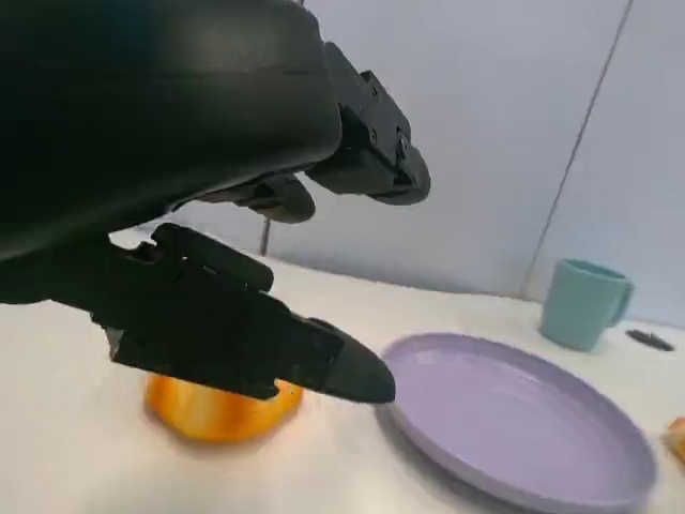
Which lies at the greater depth: the surface at x=521, y=431 or the surface at x=617, y=342?
=> the surface at x=617, y=342
Which lies at a shorter distance from the camera: the surface at x=618, y=293 or the surface at x=492, y=187?
=> the surface at x=618, y=293
What's the depth to the surface at x=458, y=81? A rough figure will do. Say it as you would aloud.
=> twenty-two inches
If I'm looking through this camera, how far away is the surface at x=621, y=263? A rough figure will do. Say it as you would aloud.
=> twenty-seven inches
Looking at this photo, what's the depth of the surface at x=588, y=26? A rough figure will do. Say it as you would aloud.
=> twenty-one inches
